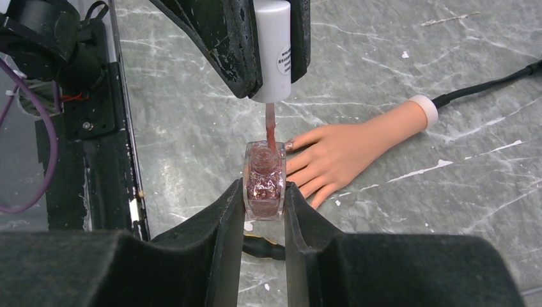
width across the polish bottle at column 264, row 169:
2.0 centimetres
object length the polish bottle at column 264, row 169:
4.2 centimetres
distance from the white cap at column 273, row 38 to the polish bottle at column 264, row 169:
6.5 centimetres
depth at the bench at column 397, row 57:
43.6 centimetres
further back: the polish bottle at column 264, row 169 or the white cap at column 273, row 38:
the polish bottle
